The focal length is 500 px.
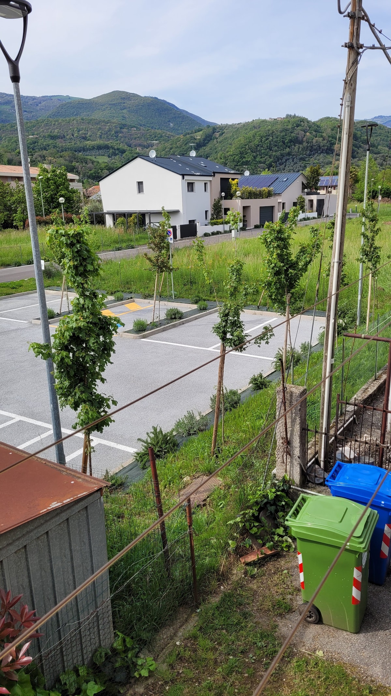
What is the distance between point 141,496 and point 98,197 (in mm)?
60263

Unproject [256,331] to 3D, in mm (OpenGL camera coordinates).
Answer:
(2027, 551, -16609)

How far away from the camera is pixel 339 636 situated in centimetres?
450

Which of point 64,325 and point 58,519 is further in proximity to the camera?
point 64,325

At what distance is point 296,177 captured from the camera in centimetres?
6319

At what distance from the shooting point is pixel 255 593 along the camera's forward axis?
16.7 feet

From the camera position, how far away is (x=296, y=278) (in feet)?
38.8

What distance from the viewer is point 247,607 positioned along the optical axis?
488cm

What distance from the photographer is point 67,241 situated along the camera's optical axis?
6258mm

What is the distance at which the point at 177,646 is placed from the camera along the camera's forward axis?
4449 millimetres

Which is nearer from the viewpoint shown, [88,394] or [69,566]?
[69,566]

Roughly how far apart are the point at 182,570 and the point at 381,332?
8.99 metres

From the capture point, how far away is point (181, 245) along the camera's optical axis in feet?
124

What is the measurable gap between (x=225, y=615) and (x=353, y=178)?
7483 centimetres

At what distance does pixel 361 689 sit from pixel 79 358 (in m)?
4.62

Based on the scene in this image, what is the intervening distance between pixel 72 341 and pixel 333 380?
5.05m

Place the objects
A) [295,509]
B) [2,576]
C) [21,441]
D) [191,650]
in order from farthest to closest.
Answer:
[21,441], [295,509], [191,650], [2,576]

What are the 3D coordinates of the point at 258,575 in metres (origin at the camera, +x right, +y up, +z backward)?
(0.67, -2.42, -5.34)

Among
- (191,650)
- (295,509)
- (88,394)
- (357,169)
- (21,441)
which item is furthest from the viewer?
(357,169)

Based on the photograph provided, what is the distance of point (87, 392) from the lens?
667 centimetres

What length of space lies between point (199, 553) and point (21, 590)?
2298 mm

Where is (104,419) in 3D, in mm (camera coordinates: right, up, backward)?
(-1258, -993, -6938)

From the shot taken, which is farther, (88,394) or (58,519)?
(88,394)
